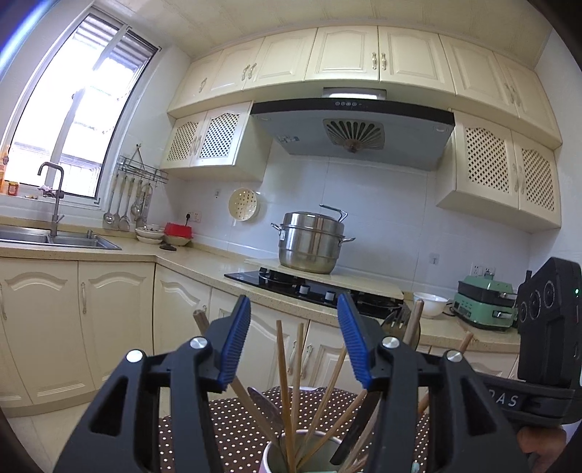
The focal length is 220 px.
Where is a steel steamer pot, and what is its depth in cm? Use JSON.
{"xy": [311, 241], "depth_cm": 90.6}
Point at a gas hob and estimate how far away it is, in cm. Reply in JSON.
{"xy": [312, 287], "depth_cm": 83.9}
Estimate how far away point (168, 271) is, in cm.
90.8
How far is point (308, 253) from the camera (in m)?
0.908
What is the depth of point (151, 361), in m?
0.065
